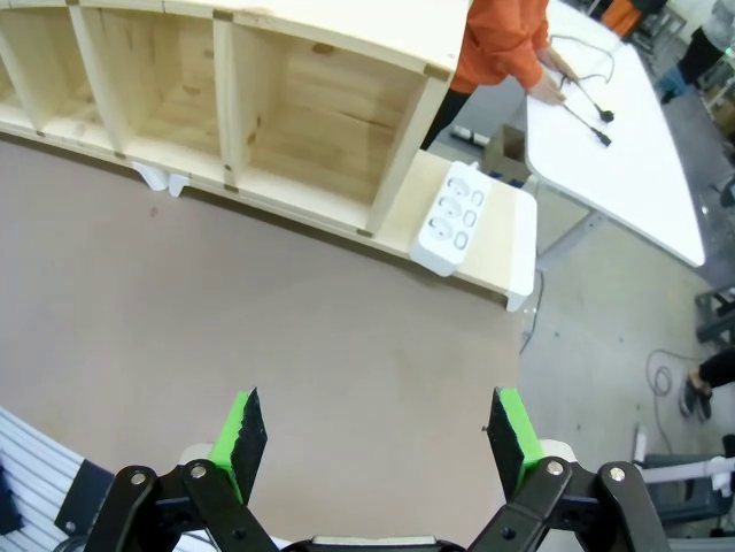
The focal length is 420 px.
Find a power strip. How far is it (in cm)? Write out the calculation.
Pixel: (454, 214)
Edge pixels: (430, 207), (476, 228)
Span in the image = √((476 - 430)² + (228 - 207)²) = 51 px
Physical span ≈ 7.0 cm
Distance = focal length · physical span / span in the image = 420 · 7.0 / 51 = 57.6 cm
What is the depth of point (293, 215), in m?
0.551
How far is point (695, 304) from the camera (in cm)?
211.1
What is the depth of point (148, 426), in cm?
44.5
